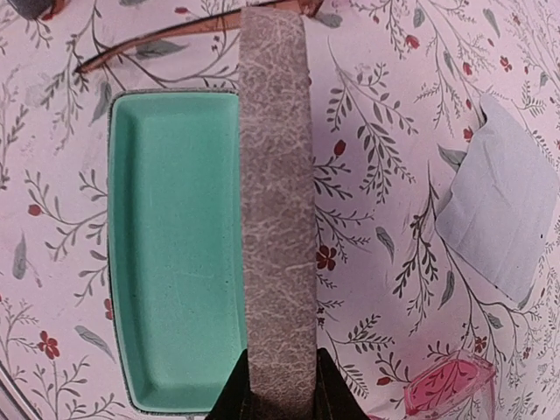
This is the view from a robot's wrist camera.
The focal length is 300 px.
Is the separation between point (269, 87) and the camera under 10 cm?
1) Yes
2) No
1

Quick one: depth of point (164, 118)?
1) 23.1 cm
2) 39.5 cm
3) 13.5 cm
3

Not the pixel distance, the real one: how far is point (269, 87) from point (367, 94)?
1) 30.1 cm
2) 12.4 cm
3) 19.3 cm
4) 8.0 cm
2

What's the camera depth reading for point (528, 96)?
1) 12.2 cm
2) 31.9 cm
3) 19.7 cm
3

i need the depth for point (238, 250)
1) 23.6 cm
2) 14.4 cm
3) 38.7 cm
2

